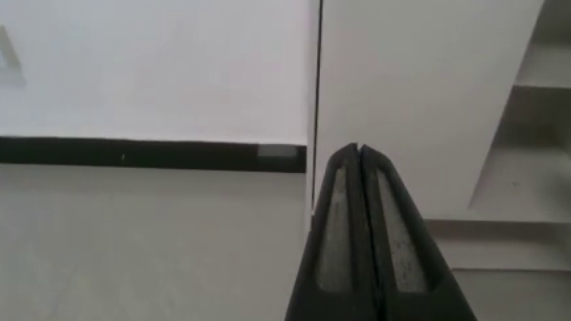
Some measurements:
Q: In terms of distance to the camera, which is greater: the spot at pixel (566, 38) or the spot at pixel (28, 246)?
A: spot at pixel (28, 246)
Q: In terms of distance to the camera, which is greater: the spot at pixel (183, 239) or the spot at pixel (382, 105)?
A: spot at pixel (183, 239)
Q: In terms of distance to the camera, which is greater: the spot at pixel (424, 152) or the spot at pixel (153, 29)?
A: spot at pixel (153, 29)
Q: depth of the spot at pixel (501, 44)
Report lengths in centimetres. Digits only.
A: 44.8
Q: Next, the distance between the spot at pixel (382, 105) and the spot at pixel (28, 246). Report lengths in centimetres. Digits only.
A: 63.1
